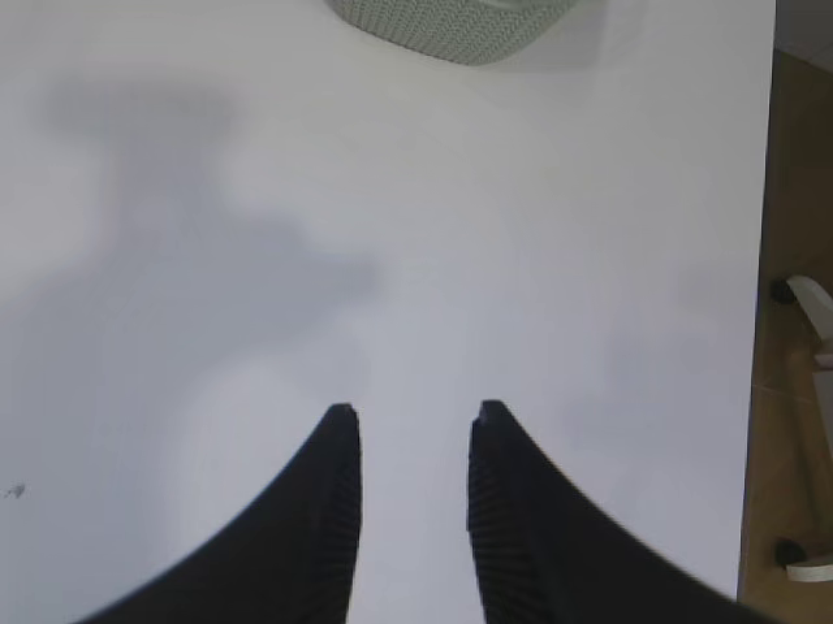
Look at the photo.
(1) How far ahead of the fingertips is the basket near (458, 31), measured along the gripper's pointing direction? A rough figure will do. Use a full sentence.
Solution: For the fingertips to be even with the basket, the arm must advance 28 centimetres.
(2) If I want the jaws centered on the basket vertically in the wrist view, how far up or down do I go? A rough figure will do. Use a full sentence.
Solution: The tool-frame vertical offset from the gripper line to the basket comes out to 6 centimetres up.
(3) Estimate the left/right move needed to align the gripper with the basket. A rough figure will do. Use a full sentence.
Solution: The side offset from the fingertips to the basket works out to 3 centimetres to the right.
